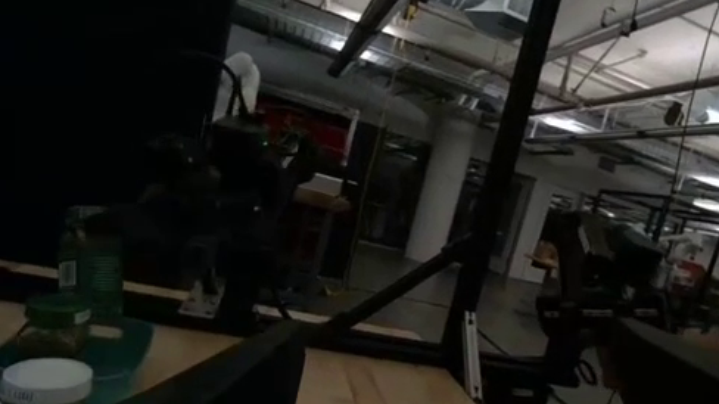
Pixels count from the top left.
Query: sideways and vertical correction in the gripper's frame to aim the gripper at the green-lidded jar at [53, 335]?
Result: left by 0.322 m, then down by 0.141 m
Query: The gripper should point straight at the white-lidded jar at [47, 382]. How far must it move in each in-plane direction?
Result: left by 0.236 m, then down by 0.112 m
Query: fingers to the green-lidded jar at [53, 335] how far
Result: 0.436 m
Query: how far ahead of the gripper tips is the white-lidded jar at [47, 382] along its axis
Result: 0.147 m
